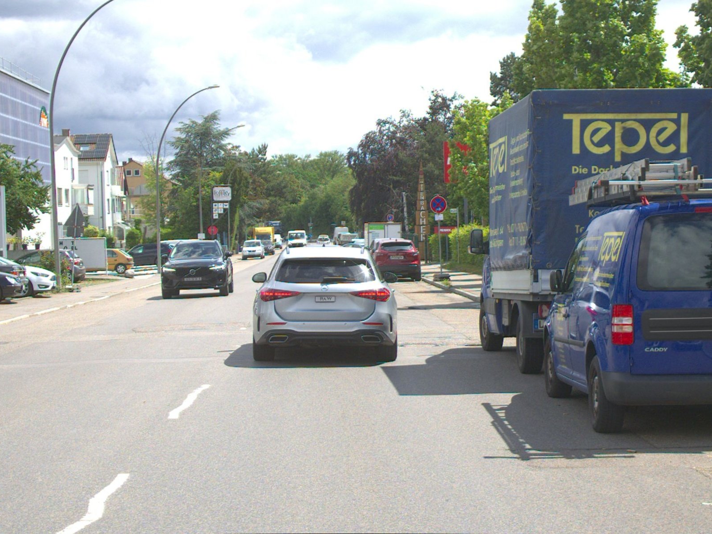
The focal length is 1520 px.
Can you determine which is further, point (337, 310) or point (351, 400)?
point (337, 310)

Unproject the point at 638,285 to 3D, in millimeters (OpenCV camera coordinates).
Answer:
(2105, 135, 11380)

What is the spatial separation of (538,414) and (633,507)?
14.9 ft

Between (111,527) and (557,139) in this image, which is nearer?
(111,527)

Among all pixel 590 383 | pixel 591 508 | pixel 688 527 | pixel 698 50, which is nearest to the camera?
pixel 688 527

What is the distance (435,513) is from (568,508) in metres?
0.78

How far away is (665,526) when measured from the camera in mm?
8251

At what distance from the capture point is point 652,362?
11306 mm

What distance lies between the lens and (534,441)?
11.7 m

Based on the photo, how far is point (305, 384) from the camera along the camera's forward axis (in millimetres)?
16157

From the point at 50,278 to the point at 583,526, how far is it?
39582 millimetres

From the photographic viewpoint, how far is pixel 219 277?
43404mm

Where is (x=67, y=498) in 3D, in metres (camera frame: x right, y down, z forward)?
(-1.73, 1.38, 9.11)

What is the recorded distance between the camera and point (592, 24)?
36.4 m

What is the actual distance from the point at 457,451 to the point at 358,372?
21.7ft

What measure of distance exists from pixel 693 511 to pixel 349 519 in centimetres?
196

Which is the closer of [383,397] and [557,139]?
[383,397]

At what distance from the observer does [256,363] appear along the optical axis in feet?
62.3

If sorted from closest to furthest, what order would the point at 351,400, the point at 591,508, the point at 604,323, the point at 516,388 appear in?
1. the point at 591,508
2. the point at 604,323
3. the point at 351,400
4. the point at 516,388

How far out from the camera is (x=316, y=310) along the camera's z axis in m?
18.0

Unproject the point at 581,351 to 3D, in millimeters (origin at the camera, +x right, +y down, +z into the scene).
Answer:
(1952, 726, 13226)

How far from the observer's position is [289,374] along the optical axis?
57.3ft

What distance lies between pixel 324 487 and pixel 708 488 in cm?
238
